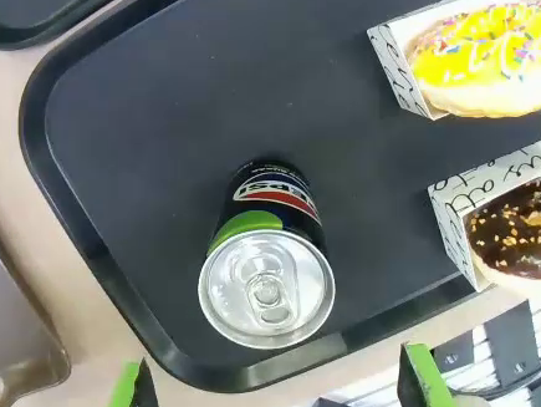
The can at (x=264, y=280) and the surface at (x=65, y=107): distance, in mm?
about 178mm
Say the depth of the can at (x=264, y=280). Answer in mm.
about 165mm
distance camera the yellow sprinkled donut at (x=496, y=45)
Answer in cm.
about 17.0cm
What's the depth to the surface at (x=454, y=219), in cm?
about 23.5cm
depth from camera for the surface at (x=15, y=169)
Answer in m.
about 0.269m
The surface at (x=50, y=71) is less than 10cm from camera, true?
no
